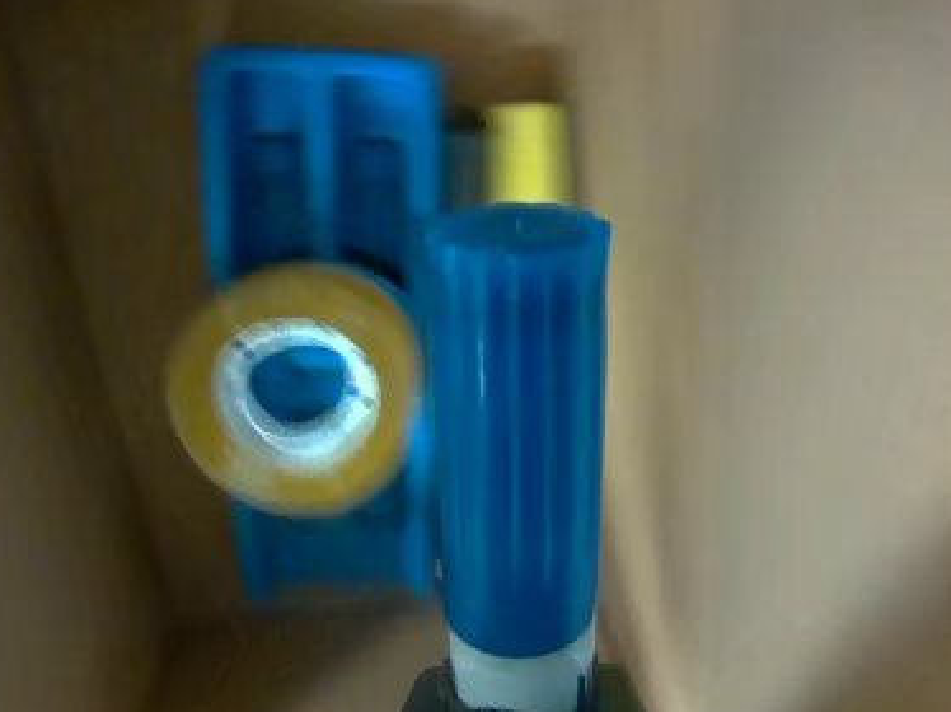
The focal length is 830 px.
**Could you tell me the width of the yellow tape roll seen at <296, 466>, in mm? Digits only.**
55

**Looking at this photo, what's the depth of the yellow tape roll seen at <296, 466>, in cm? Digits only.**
19.5

